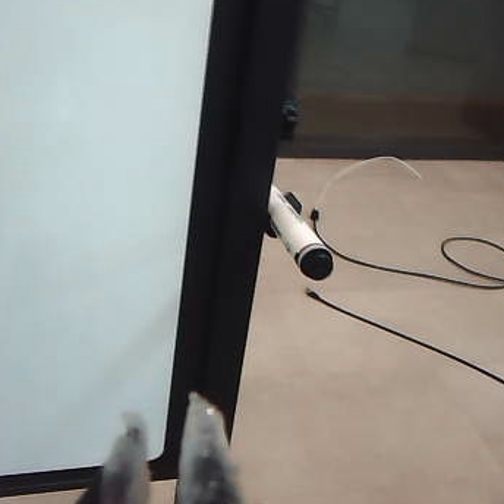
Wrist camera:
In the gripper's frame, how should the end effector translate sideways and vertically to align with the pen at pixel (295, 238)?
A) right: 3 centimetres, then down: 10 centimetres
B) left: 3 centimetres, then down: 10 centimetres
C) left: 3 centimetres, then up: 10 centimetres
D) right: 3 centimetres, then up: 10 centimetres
A) right: 3 centimetres, then down: 10 centimetres

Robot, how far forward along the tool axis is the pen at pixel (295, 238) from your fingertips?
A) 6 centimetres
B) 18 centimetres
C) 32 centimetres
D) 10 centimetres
B) 18 centimetres

